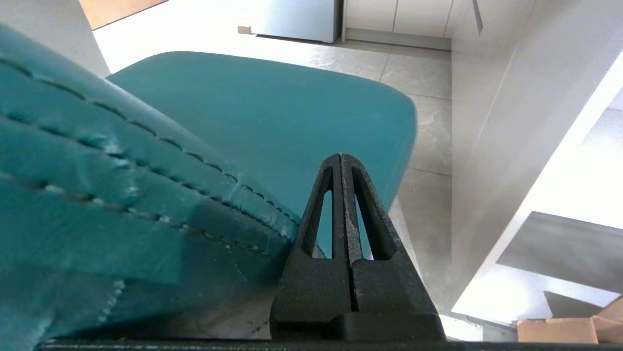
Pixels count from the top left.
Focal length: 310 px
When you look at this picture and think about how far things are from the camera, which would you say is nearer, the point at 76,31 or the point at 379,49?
The point at 76,31.

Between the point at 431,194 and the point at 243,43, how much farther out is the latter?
0.91m.

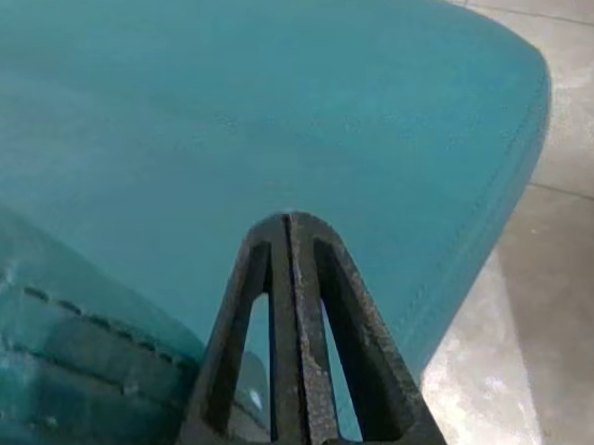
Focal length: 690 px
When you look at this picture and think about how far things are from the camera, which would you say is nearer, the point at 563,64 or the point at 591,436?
The point at 591,436.

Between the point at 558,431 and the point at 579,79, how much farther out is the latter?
0.53m.

